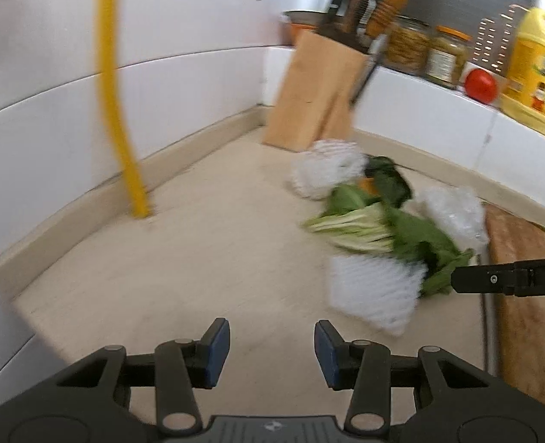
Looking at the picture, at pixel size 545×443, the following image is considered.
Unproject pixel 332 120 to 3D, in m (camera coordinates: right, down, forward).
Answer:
(0.093, -0.160, 0.483)

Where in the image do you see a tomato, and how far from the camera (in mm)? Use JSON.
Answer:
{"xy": [480, 84], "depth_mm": 445}

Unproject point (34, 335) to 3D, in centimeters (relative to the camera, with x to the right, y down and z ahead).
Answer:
(-27.6, 12.3, 27.6)

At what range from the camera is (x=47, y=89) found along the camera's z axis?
0.732 ft

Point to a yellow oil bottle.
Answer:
(537, 69)

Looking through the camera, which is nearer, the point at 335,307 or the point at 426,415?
the point at 426,415

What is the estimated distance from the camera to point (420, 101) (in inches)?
19.63

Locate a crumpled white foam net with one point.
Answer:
(323, 168)

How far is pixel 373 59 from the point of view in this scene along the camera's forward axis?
1.406 ft

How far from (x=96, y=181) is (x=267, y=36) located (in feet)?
1.41

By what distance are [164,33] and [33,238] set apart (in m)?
0.28

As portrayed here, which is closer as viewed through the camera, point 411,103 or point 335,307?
point 335,307

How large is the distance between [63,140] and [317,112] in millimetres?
366

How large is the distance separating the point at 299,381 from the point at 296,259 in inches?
5.29

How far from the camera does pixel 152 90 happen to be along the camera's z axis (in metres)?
0.35

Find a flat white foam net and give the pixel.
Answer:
(372,293)

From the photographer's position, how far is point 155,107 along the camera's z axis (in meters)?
0.37

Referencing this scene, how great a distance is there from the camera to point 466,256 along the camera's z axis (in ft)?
0.97

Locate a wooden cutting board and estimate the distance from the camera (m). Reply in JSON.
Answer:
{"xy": [540, 310], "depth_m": 0.259}

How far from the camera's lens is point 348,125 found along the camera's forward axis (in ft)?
1.62

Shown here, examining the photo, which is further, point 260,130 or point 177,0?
point 260,130

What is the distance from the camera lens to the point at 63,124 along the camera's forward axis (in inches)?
10.08

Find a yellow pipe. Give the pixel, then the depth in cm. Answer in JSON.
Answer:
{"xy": [120, 126], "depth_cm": 30.3}
